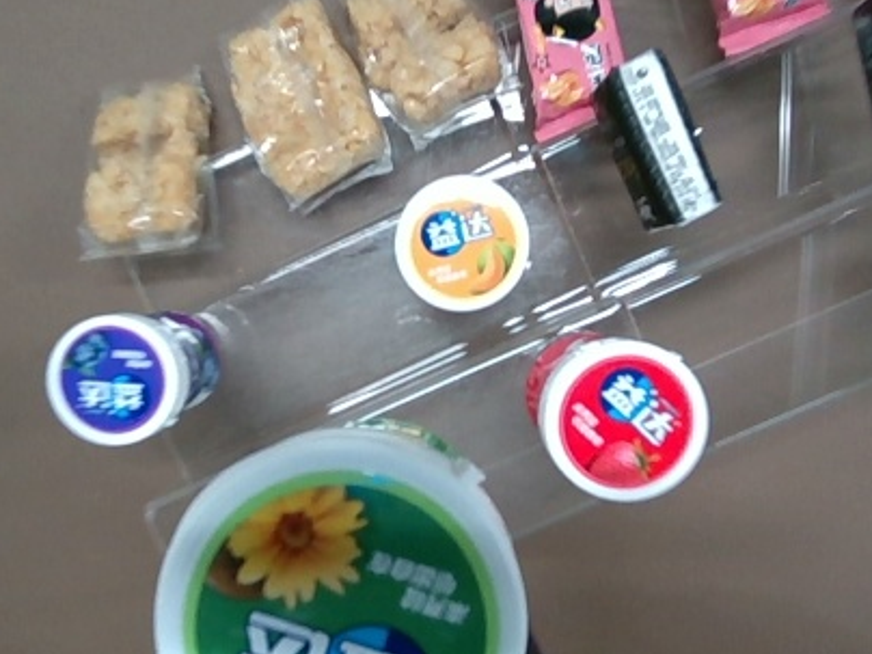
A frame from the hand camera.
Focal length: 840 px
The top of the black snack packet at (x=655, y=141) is 14.4 cm above the table.
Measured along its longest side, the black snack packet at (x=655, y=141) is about 7.2 cm.
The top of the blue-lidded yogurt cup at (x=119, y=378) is 17.3 cm above the table.
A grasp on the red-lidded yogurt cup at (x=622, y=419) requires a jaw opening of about 5.8 cm.
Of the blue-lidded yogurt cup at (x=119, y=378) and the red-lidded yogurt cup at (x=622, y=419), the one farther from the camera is the blue-lidded yogurt cup.
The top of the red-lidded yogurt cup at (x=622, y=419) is 23.3 cm above the table.
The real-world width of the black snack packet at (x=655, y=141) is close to 3.8 cm.
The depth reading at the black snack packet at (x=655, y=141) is 35.6 cm.
